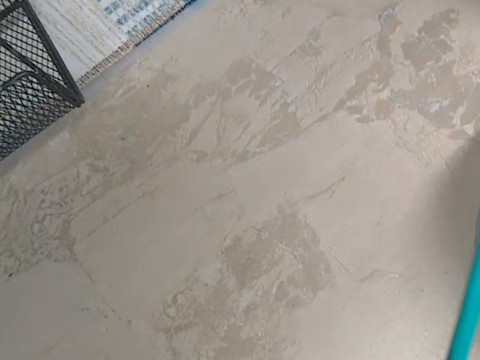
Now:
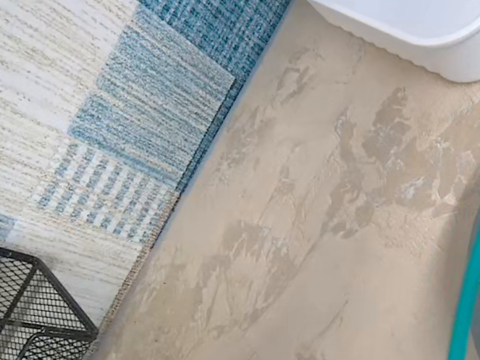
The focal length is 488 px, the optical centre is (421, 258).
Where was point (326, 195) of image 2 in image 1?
[351, 74]
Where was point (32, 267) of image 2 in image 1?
[14, 2]
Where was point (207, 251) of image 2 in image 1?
[206, 74]
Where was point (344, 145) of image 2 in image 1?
[383, 36]
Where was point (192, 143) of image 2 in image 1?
out of view
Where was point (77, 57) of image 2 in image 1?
out of view
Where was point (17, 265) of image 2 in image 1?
out of view
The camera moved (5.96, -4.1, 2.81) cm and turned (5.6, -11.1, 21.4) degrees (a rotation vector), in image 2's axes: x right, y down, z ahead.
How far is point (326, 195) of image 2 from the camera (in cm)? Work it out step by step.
Match in image 1: (351, 74)
Lens distortion: small, but non-square pixels can throw off triangulation
Depth by eye ≈ 41.6 cm
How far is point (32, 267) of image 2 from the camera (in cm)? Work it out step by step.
Match in image 1: (14, 2)
Lens distortion: small, but non-square pixels can throw off triangulation
Depth by eye ≈ 43.1 cm
